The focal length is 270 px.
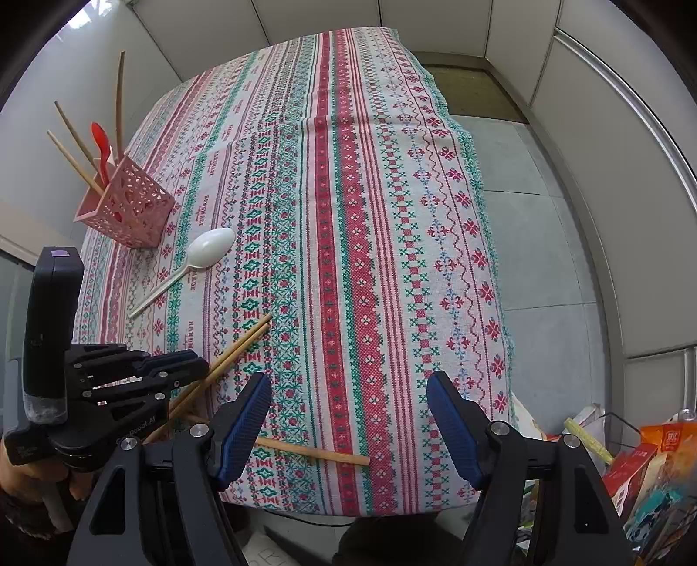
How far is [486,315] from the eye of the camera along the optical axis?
0.19m

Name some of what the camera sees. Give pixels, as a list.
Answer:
- red spoon [101,139]

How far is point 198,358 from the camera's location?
0.19 meters

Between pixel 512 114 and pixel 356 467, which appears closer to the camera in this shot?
pixel 356 467

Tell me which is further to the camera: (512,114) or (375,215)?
(512,114)

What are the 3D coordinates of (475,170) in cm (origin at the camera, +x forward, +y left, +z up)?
(22.0, -12.4, 13.4)

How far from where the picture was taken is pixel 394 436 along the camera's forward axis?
0.585 ft

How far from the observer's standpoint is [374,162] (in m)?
0.23

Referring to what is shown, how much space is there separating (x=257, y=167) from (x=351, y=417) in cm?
26.3

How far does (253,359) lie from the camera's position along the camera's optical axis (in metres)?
0.21

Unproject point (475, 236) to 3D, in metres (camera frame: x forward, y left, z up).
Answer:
(0.202, -0.104, 0.058)

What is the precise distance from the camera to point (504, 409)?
17.2cm

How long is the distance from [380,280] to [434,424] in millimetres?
117

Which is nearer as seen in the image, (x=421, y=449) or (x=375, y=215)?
(x=421, y=449)

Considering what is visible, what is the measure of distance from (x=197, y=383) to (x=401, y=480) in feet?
0.61

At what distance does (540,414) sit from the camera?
0.42 meters

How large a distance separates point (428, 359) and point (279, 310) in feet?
0.40

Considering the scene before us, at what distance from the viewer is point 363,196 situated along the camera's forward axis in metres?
0.22
